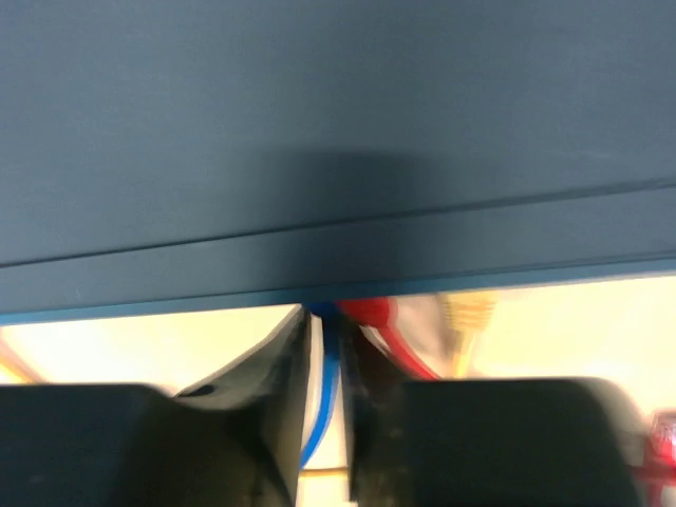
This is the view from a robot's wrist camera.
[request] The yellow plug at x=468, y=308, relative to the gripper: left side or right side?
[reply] Right
